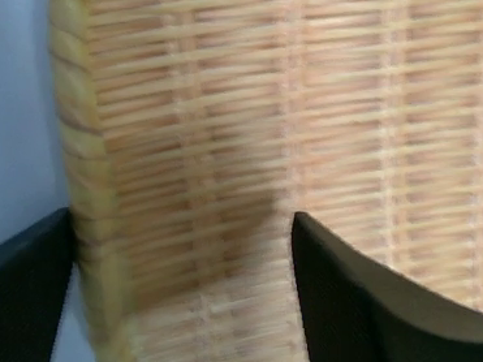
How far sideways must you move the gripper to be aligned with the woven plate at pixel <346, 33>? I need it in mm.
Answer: Right by 44 millimetres
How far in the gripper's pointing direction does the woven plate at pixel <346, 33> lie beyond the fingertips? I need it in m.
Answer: 0.030 metres
